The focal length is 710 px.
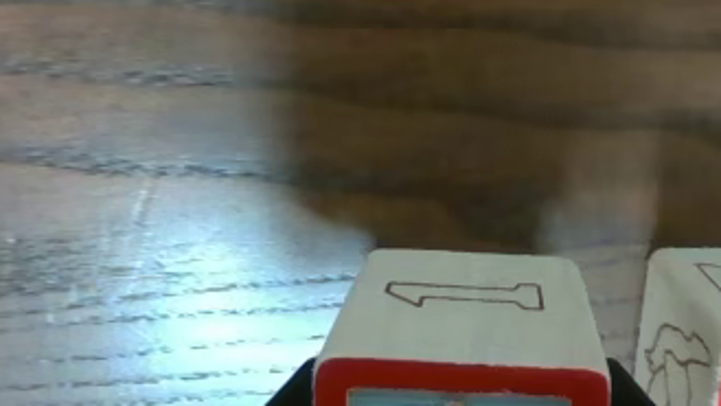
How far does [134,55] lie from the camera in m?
0.112

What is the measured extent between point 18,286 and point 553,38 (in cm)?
9.6

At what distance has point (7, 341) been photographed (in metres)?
0.129

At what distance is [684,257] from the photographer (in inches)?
4.52

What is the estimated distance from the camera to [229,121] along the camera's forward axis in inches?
4.53

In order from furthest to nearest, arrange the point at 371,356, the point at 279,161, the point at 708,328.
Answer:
1. the point at 279,161
2. the point at 708,328
3. the point at 371,356

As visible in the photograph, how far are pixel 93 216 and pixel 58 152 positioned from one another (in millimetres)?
11

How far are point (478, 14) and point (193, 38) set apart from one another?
0.144 ft

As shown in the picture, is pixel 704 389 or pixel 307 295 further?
pixel 307 295

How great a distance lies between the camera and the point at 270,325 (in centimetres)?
12.7

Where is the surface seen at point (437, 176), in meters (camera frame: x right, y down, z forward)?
(0.013, -0.004, 0.116)

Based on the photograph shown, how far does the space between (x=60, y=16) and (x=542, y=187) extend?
0.079 m

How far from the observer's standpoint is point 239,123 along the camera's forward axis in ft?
0.377

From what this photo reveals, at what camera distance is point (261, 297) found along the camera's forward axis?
12.5 cm

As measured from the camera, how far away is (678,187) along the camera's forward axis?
115mm

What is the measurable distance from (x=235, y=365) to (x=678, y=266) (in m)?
0.077

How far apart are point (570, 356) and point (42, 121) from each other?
88 mm

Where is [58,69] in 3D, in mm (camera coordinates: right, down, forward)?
(-46, -21, 113)

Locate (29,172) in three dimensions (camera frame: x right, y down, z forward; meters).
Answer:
(-0.052, -0.005, 0.119)

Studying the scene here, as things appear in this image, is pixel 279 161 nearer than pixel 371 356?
No

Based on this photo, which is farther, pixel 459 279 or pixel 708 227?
pixel 708 227

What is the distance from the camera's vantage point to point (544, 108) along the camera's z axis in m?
0.112

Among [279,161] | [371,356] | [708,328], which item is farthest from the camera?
[279,161]
